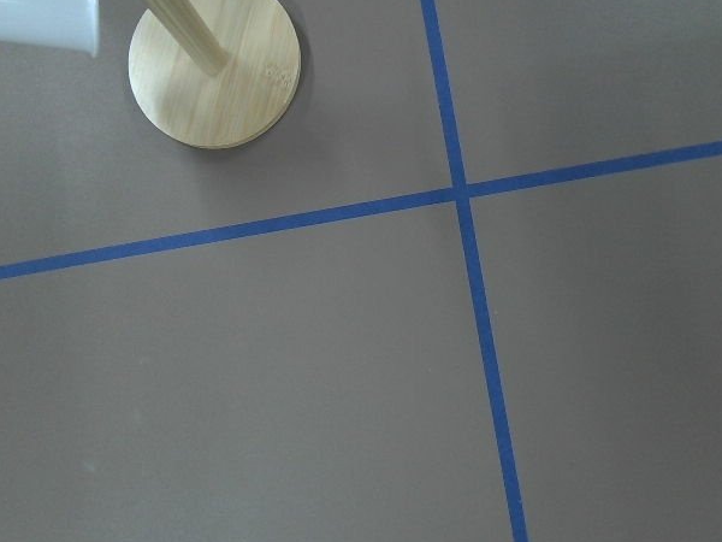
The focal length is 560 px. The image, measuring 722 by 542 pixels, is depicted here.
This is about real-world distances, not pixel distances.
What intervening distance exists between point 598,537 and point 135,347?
0.359 m

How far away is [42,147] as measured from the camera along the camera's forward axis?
42.6cm

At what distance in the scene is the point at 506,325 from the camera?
15.61 inches

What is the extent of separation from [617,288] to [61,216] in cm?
41.0

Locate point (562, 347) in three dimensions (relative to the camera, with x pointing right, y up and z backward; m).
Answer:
(0.142, -0.054, -0.393)

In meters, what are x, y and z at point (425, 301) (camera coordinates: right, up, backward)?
(0.046, -0.022, -0.401)

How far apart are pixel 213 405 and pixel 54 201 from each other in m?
0.195

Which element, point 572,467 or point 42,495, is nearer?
point 572,467

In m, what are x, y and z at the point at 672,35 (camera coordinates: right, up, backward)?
(0.220, 0.166, -0.396)

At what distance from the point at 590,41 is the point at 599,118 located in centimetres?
5.6

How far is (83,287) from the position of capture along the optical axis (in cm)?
42.0

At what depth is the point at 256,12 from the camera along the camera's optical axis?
406mm

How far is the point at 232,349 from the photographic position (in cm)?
41.0

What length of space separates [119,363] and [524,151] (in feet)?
1.093

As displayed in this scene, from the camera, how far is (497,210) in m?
0.400

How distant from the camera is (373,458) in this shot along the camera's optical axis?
400mm

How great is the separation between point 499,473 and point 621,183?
0.222 m

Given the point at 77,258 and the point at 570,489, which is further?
the point at 77,258

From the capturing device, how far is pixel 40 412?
0.418 metres

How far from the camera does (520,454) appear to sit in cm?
39.2
